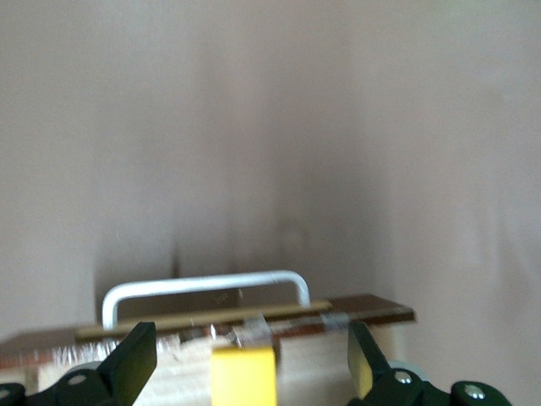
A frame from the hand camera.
More than 7.6 inches between the camera and pixel (33, 183)? (yes/no)
=> Yes
More than 40 inches between the camera and pixel (444, 67)? (yes/no)
=> No
More than 20 inches between the camera and pixel (175, 210)? (yes/no)
=> No
More than 5 inches between the camera and pixel (264, 388)? (yes/no)
=> Yes
More than 10 inches between the camera and pixel (108, 79)? (yes/no)
=> Yes
More than 34 inches between the camera and pixel (400, 159)? (yes/no)
=> No
